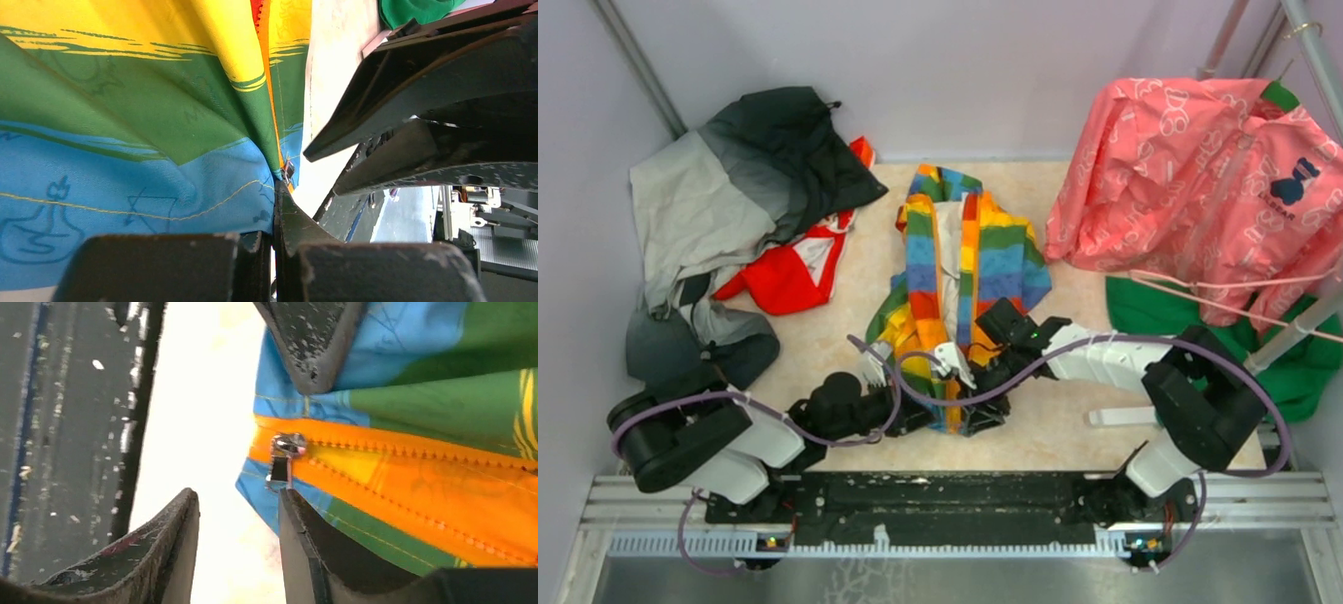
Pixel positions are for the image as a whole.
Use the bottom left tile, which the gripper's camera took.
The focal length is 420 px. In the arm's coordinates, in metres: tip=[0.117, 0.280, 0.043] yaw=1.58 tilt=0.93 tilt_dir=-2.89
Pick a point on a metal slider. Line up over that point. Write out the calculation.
Metal slider: at (286, 451)
Where the gripper would land: (256, 491)
Offset right in the image ≈ 0.013 m
Offset up in the image ≈ 0.017 m
Image right, in the arm's axes = (cos(yaw), sin(yaw)) = (cos(1.58), sin(1.58)) = (-0.009, 1.000)
Image up, in the arm's axes = (-sin(yaw), cos(yaw)) = (-1.000, -0.009)
Move = offset right * image right + offset up * image up = 0.013 * (-0.009, 1.000) + 0.017 * (-1.000, -0.009) = (-0.017, 0.013) m
New position = tip + move = (0.117, 0.280) + (-0.017, 0.013) = (0.100, 0.293) m
Length of the move = sqrt((-0.017)^2 + 0.013^2) = 0.021 m
Already lined up (within 0.02 m)? 0.021 >= 0.02, so no
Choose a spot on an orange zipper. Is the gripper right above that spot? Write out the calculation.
Orange zipper: at (442, 495)
Where the gripper would land: (256, 491)
Offset right in the image ≈ 0.068 m
Offset up in the image ≈ 0.001 m
Image right, in the arm's axes = (cos(yaw), sin(yaw)) = (cos(1.58), sin(1.58)) = (-0.009, 1.000)
Image up, in the arm's axes = (-sin(yaw), cos(yaw)) = (-1.000, -0.009)
Move = offset right * image right + offset up * image up = 0.068 * (-0.009, 1.000) + 0.001 * (-1.000, -0.009) = (-0.002, 0.068) m
New position = tip + move = (0.117, 0.280) + (-0.002, 0.068) = (0.115, 0.348) m
Length of the move = sqrt((-0.002)^2 + 0.068^2) = 0.068 m
Lined up (within 0.02 m)? 0.068 >= 0.02, so no
